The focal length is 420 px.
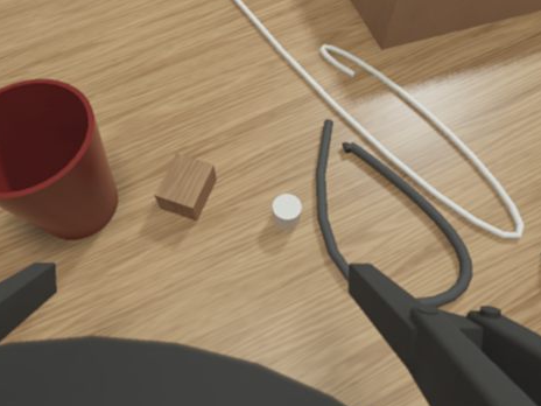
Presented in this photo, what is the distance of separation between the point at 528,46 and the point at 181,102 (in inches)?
10.69

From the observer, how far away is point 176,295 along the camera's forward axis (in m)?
0.249

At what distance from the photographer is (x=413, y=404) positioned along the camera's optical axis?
226mm

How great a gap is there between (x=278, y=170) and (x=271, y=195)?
0.064 ft

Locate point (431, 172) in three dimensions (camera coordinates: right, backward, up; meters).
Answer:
(0.106, -0.291, 0.021)

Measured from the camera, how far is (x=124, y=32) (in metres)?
0.354

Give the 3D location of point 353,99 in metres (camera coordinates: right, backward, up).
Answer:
(0.061, -0.320, 0.077)

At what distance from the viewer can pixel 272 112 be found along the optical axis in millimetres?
314

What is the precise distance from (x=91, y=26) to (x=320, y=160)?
239mm

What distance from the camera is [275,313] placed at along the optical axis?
0.246 m

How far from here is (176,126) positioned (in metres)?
0.307

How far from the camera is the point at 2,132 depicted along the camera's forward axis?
0.232 metres

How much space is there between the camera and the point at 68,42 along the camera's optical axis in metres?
0.348

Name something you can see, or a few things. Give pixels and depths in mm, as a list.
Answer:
- block (185, 187): 261 mm
- cup (34, 151): 254 mm
- cap (286, 211): 257 mm
